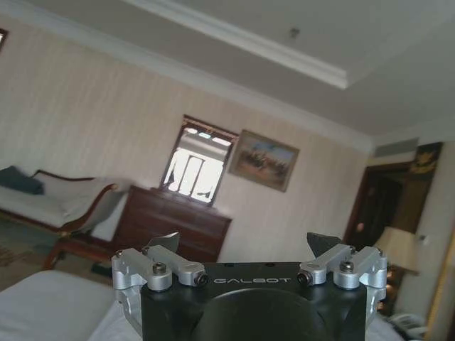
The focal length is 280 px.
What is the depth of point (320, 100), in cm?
313.1
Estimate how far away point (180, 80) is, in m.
3.468
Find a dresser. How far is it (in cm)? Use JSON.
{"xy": [174, 221], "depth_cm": 294.6}
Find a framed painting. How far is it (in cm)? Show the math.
Pixel: (264, 160)
Edges: (232, 149), (291, 171)
Size in the image = sqrt((291 - 232)**2 + (171 - 149)**2) = 63 px
True size ~ 80.4 cm
Distance from the camera = focal length * true size / size in the image = 280 * 80.4 / 63 = 357.3 cm
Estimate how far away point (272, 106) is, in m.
3.577
